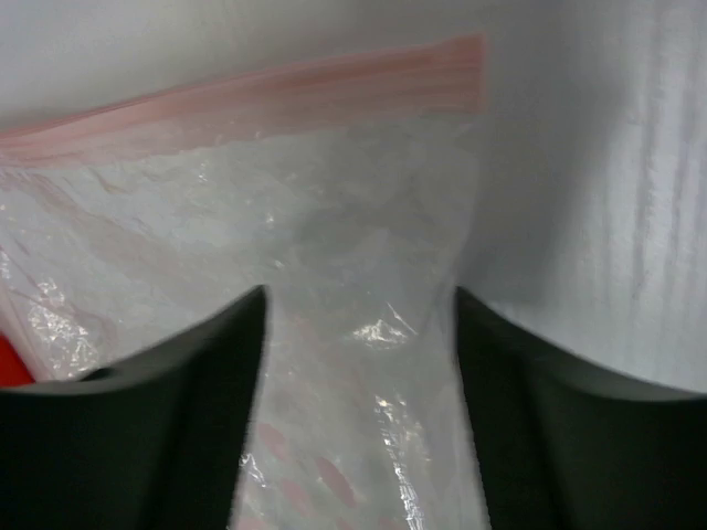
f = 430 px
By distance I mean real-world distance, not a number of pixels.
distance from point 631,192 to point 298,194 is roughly 11 cm
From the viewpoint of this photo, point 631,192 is 12 cm away.
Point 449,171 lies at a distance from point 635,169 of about 5 cm.
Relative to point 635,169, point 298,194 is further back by 4 cm.
